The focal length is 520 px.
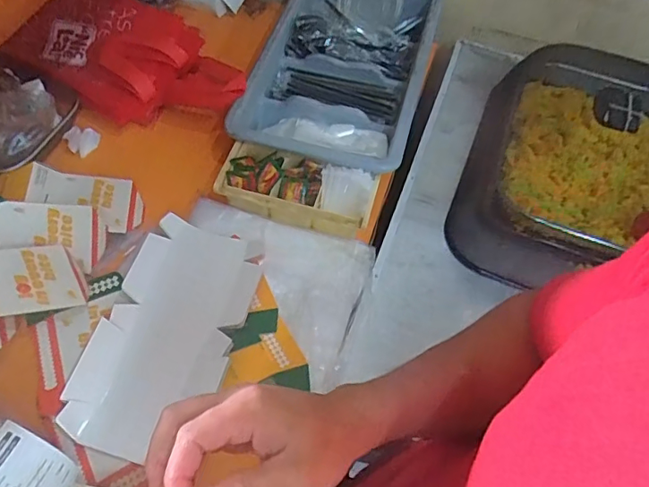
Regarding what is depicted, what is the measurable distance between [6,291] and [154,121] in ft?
1.41

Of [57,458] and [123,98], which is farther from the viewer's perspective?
[123,98]

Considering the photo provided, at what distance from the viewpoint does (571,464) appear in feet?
0.82

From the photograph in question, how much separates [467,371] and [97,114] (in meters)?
0.78

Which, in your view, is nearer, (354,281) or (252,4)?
(354,281)

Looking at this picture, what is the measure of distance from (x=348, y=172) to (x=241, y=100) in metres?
0.23

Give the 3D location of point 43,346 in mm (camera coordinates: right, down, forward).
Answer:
(-381, 139, 676)

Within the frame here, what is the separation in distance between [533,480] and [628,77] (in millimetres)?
842

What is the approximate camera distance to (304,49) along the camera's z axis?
3.285 ft

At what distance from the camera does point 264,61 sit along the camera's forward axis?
0.95 metres

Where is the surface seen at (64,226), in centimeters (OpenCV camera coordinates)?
(-36.9, -2.5, 70.8)

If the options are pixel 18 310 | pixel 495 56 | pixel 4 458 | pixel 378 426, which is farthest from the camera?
pixel 495 56

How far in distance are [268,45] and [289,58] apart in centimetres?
4.9

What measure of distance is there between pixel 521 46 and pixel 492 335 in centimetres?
85.7

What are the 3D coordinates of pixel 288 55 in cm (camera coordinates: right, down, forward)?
(-7.1, -36.6, 100.5)

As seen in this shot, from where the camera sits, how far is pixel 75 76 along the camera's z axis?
0.94 m

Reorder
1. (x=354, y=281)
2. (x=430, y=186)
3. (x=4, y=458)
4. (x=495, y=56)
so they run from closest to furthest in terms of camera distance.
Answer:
(x=4, y=458), (x=354, y=281), (x=430, y=186), (x=495, y=56)

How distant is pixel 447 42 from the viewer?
41.98 inches

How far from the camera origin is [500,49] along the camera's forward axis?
1.09m

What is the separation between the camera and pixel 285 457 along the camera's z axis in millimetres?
313

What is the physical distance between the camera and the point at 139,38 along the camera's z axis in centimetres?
95.8

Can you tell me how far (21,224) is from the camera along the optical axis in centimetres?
68.7

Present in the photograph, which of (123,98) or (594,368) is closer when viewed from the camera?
(594,368)
